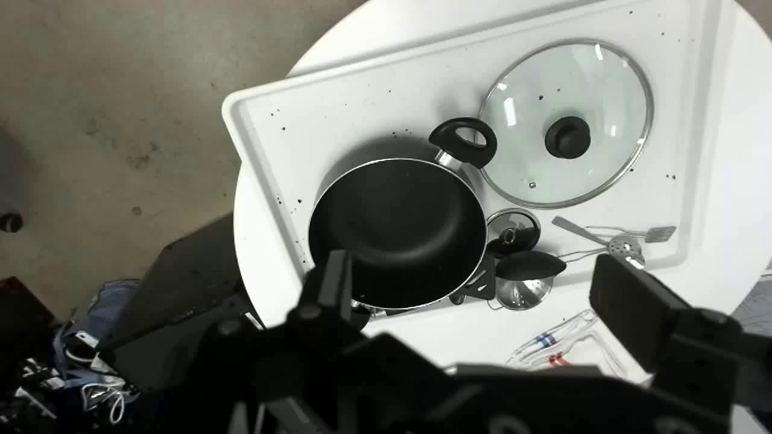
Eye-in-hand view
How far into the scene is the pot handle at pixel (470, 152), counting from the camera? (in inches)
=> 21 inches
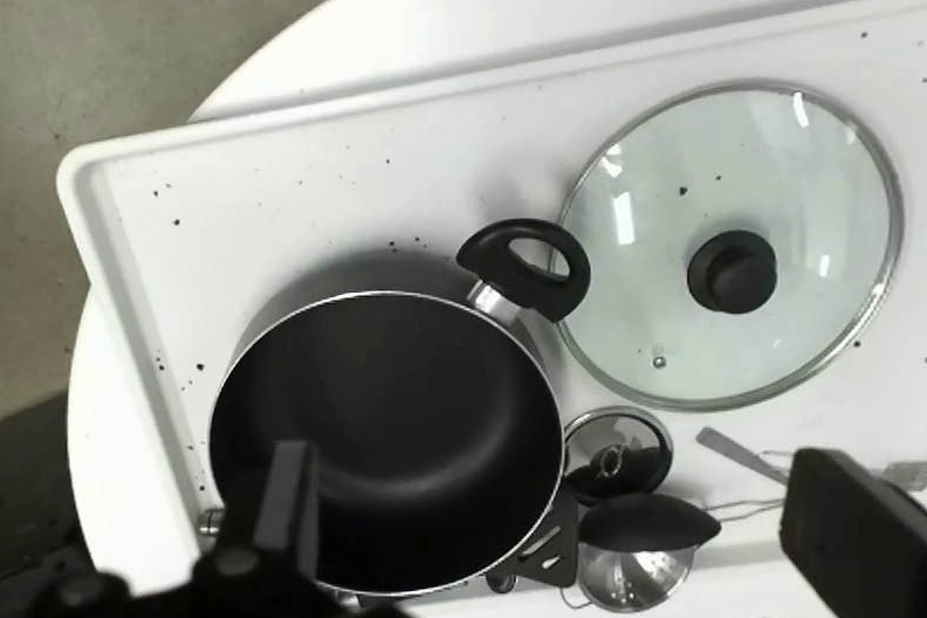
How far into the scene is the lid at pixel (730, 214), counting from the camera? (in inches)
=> 24 inches
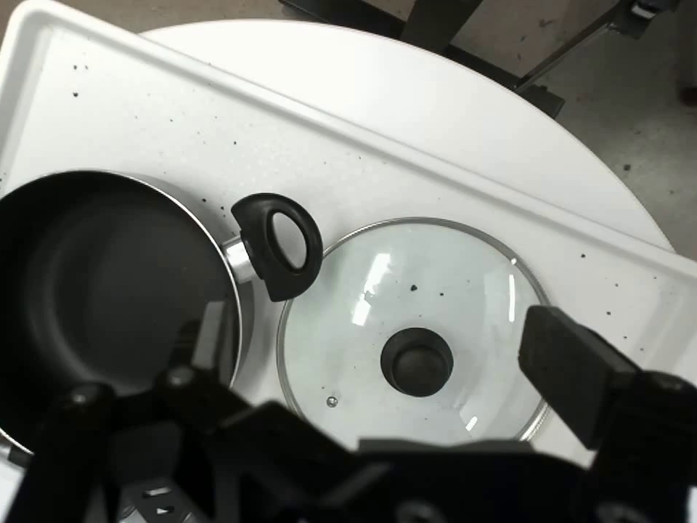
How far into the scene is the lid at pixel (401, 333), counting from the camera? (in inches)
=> 18 inches
